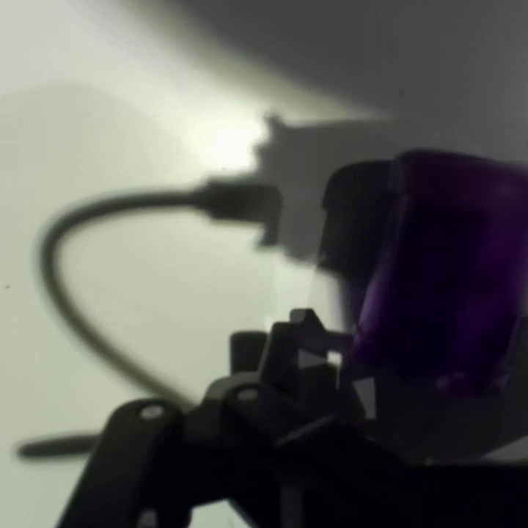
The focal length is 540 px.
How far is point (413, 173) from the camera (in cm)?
13.8
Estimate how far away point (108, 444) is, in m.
0.098
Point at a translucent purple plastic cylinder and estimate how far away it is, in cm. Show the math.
Location: (449, 265)
Edge pixels: (427, 381), (479, 158)
Size in the image = sqrt((479 - 427)**2 + (381 - 158)**2) = 229 px
Actual size ~ 5.8 cm
Distance = focal length * actual size / size in the image = 540 * 5.8 / 229 = 13.7 cm
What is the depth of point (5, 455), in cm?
18.9
